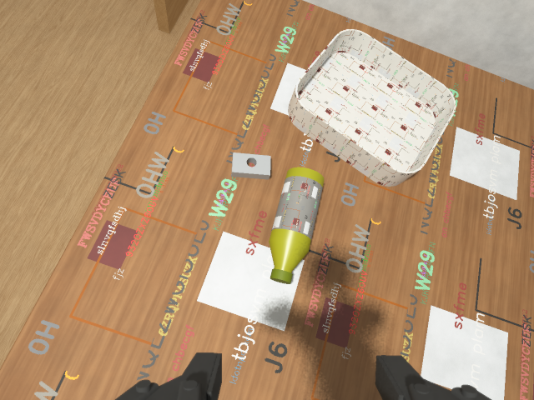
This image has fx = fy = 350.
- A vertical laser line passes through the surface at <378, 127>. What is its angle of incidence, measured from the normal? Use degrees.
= 0
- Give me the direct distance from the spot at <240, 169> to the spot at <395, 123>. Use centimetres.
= 30.3
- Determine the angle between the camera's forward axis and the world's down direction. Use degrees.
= 21
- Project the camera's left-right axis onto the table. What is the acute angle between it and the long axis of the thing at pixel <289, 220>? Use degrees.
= 75
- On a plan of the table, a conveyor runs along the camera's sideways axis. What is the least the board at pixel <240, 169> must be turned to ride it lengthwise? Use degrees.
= 1
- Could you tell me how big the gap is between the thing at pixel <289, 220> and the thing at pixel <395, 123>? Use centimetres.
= 7.2
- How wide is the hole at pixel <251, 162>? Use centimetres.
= 1.6
